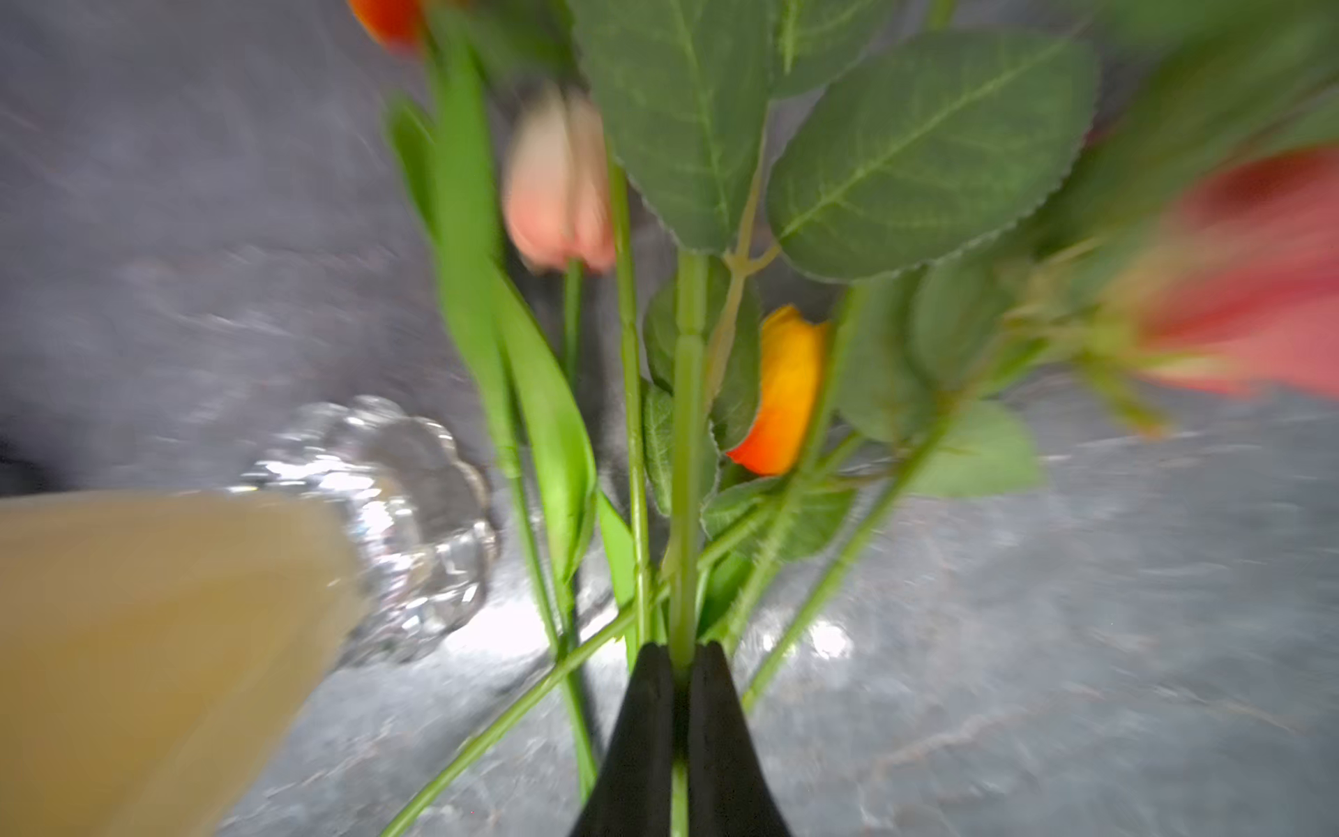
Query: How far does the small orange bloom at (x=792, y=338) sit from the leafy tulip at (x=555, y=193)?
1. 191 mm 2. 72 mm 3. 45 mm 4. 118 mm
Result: 2. 72 mm
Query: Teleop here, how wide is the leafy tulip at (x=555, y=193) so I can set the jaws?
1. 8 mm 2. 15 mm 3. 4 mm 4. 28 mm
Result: 4. 28 mm
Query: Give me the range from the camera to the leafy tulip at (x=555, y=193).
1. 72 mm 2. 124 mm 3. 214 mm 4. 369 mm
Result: 2. 124 mm
